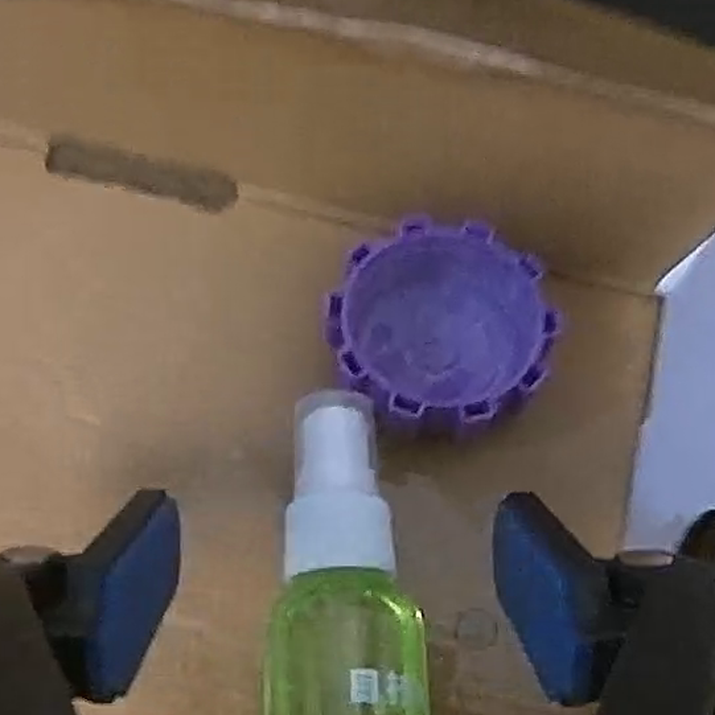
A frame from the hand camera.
Q: Is the purple toothed cap at (444,327) less wide than 10 cm?
A: yes
Q: To get the green spray bottle to the purple toothed cap at (444,327), which way does it have to go in the frame: down or up?
A: up
